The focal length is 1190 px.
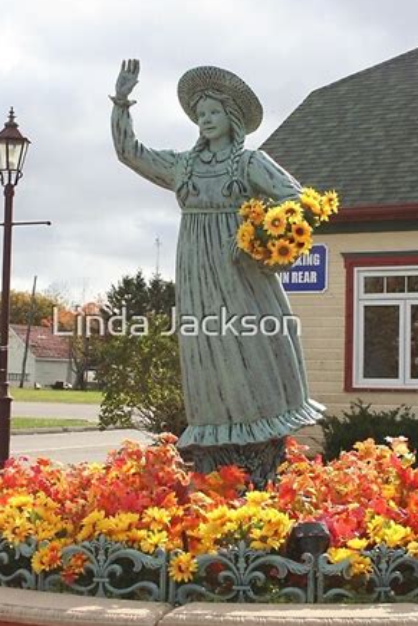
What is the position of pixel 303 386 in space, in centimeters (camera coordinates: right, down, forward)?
(53, 41, 660)

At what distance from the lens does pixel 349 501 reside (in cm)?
606

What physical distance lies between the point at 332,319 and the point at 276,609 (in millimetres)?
11240

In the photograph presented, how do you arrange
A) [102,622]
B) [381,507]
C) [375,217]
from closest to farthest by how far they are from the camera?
[102,622], [381,507], [375,217]

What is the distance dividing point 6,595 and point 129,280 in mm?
67777

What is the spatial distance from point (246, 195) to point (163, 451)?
153 cm

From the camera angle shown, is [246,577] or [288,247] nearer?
[246,577]

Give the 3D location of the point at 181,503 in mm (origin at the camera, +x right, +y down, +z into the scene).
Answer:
(-137, 957, 5957)

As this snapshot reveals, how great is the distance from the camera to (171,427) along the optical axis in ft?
52.6

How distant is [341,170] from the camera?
55.0 ft

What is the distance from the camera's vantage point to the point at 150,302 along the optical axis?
68.2 metres

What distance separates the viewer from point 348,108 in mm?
18462

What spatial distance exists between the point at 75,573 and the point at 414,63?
1518cm

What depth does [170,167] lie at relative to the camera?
6.63 m

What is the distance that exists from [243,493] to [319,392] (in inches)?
390

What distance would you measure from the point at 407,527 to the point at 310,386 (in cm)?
1057

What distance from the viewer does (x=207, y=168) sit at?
652 cm

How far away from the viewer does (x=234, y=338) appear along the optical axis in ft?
20.8

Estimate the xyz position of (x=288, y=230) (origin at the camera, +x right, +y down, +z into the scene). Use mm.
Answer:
(402, -420, 6052)

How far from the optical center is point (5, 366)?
13571 millimetres

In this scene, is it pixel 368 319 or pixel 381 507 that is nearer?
pixel 381 507

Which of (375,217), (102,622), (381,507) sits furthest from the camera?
(375,217)

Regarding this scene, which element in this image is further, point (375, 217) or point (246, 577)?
point (375, 217)
